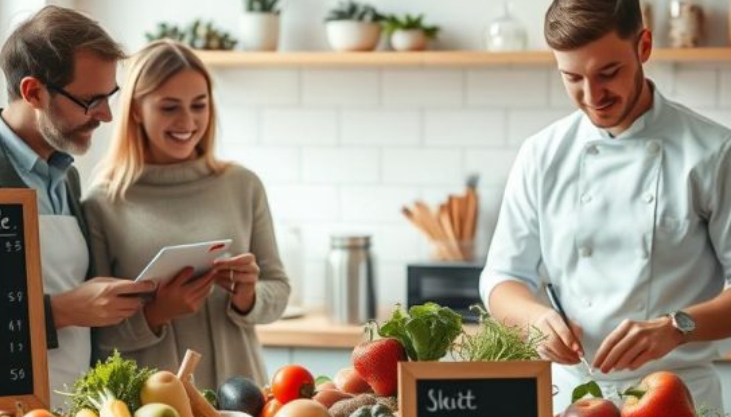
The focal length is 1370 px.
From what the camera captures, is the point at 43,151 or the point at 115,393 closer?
the point at 115,393

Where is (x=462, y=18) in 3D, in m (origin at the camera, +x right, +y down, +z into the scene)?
(0.35, -0.69, 4.98)

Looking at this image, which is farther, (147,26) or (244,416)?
(147,26)

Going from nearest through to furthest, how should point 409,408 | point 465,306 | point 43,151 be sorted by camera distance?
point 409,408, point 43,151, point 465,306

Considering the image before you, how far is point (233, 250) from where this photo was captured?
11.1 ft

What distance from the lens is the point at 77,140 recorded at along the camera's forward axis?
2.90 meters

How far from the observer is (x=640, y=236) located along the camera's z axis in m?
3.03

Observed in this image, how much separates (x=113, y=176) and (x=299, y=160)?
193 centimetres

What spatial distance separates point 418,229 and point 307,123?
1.93 feet

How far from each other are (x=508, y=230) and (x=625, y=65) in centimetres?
60

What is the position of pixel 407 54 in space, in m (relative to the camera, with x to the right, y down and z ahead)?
(0.15, -0.53, 4.78)

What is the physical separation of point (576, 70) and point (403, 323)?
0.84m

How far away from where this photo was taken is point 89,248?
3256 millimetres

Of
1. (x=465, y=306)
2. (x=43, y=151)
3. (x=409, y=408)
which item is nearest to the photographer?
(x=409, y=408)

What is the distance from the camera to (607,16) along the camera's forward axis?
2.71m

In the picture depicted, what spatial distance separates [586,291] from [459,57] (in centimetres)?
177

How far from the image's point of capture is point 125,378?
2.08 meters

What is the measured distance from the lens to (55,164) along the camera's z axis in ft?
9.77

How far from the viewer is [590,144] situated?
3.09 meters

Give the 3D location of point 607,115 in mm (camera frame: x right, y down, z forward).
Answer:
(513, -199, 2876)

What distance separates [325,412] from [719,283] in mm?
1372

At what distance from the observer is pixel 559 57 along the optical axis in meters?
2.80

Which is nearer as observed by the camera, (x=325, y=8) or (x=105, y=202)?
(x=105, y=202)
